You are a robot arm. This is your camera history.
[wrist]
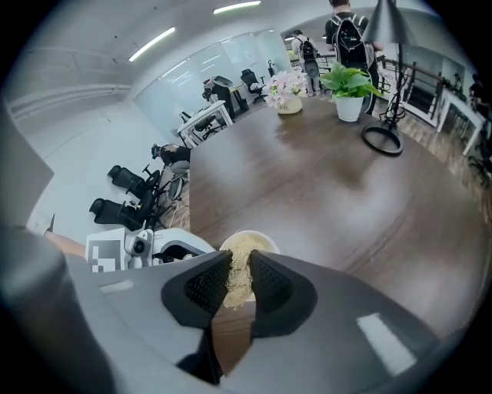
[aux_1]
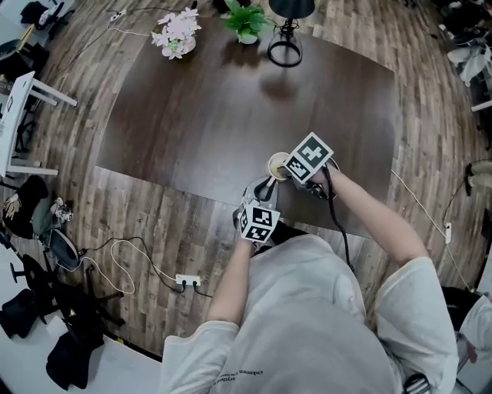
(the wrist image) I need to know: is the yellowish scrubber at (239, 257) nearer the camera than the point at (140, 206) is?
Yes
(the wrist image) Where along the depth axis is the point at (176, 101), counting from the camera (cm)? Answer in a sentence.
From where the picture was taken, the point at (176, 101) is about 268.8 centimetres away.
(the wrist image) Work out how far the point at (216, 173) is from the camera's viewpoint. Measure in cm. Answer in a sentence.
The distance between the lens and the point at (216, 173) is 41.1 centimetres.
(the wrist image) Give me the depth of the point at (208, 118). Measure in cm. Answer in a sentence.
Relative to the camera, the point at (208, 118) sits at a depth of 254.1 centimetres.
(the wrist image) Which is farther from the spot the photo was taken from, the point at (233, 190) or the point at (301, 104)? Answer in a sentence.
Of the point at (233, 190) and the point at (301, 104), the more distant from the viewpoint is the point at (301, 104).
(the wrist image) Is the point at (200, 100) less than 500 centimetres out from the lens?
Yes
